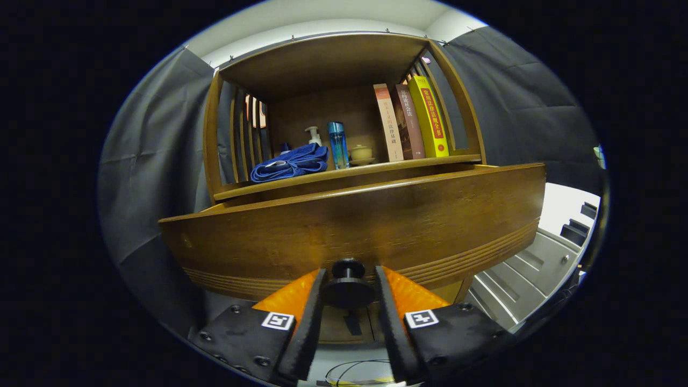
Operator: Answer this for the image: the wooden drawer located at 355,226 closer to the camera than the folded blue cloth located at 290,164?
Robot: yes
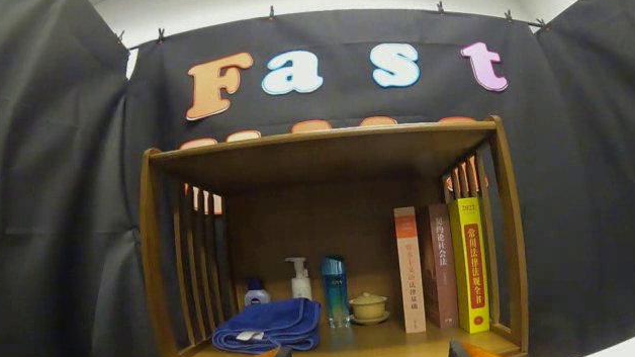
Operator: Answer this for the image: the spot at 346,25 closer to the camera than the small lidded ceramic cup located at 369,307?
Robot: no
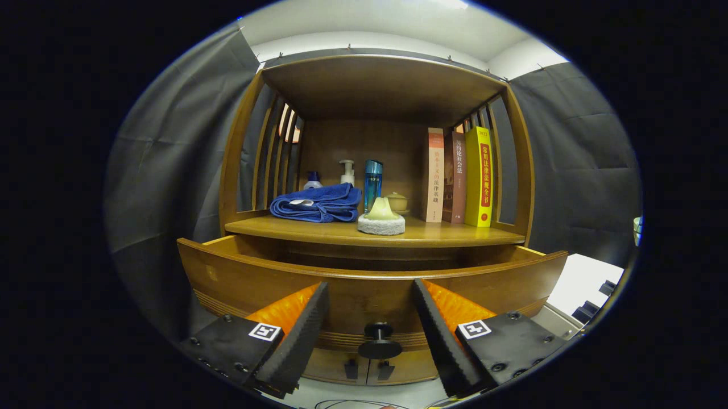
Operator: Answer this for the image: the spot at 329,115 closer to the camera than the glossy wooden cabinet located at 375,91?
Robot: no
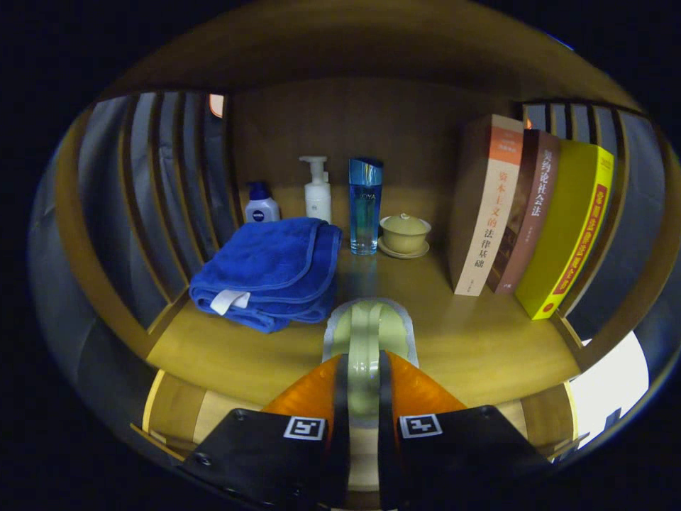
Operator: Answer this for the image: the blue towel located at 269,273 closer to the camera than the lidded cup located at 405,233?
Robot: yes
